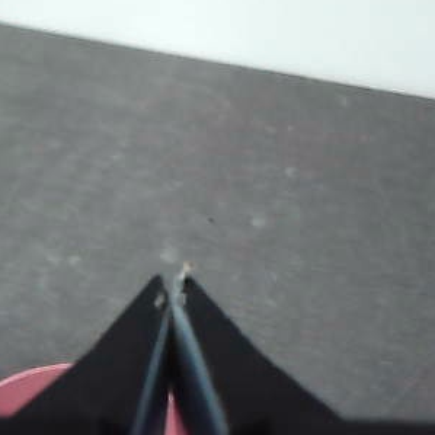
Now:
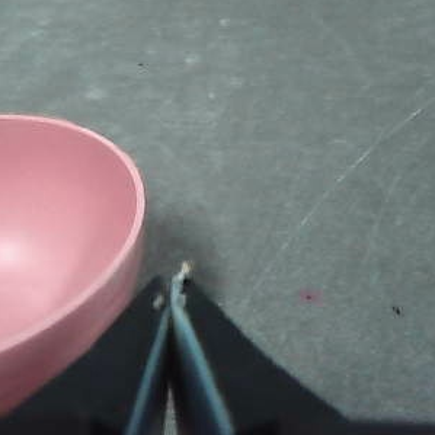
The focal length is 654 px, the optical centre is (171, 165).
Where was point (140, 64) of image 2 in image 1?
[211, 220]
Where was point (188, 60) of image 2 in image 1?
[254, 221]
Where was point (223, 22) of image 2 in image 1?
[289, 172]
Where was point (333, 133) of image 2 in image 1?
[381, 350]
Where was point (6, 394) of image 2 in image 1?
out of view
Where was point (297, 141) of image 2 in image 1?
[347, 356]
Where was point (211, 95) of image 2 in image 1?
[274, 276]
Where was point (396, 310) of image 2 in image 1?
out of view
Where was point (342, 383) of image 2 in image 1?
out of view
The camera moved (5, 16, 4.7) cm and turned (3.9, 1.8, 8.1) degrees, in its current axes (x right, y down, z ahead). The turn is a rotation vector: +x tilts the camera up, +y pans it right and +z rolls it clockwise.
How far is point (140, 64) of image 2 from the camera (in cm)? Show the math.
Match in image 1: (211, 220)
Lens distortion: small
With the camera's turn undone = (211, 220) rotated by (-3.9, -1.8, -8.1) degrees = (201, 260)
Parallax in y = 260 − 64 = 196 px
Pixels from centre = 260 − 165 = 95 px
Depth = (focal length × move down − pixels from centre × move ahead) ÷ parallax = (654 × 16 − 95 × 4.7) ÷ 196 = (10464 − 446.5) ÷ 196 = 10017.5 ÷ 196 = 51.1 cm
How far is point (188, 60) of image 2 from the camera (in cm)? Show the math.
Match in image 1: (254, 221)
Lens distortion: small
With the camera's turn undone = (254, 221) rotated by (-3.9, -1.8, -8.1) degrees = (244, 255)
Parallax in y = 255 − 60 = 195 px
Pixels from centre = 255 − 165 = 90 px
Depth = (focal length × move down − pixels from centre × move ahead) ÷ parallax = (654 × 16 − 90 × 4.7) ÷ 195 = (10464 − 423) ÷ 195 = 10041 ÷ 195 = 51.5 cm
